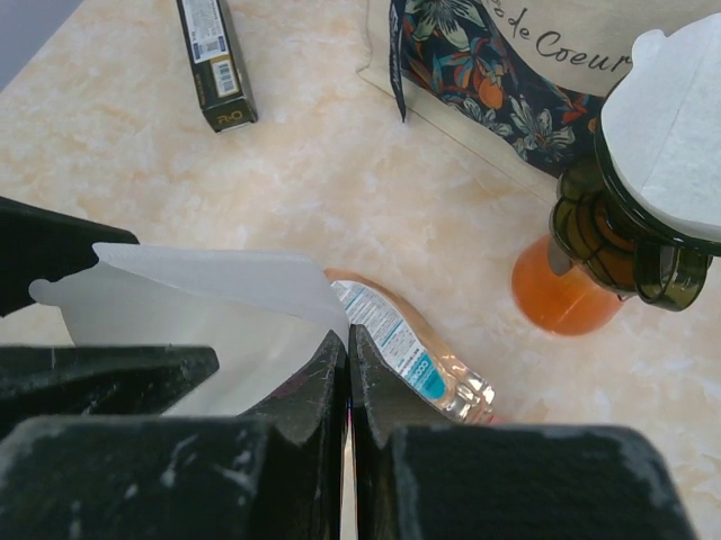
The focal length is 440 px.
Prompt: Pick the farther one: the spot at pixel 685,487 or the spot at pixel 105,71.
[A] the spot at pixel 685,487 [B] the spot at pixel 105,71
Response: [B]

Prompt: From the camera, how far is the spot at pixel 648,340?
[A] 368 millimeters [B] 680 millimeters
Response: [A]

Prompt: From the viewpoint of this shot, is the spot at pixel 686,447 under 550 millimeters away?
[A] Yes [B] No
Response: [A]

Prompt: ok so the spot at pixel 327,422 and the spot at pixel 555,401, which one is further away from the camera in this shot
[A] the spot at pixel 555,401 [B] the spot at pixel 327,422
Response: [A]

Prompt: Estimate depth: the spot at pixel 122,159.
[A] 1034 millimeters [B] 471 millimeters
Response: [B]

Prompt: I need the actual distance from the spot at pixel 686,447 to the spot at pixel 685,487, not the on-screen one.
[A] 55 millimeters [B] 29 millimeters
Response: [B]

